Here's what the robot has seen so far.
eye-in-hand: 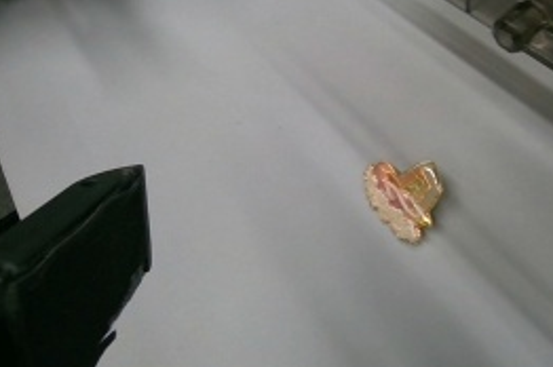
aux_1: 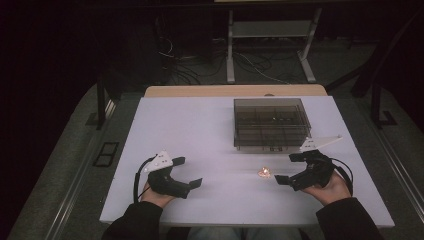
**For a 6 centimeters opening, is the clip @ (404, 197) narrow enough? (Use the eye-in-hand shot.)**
yes

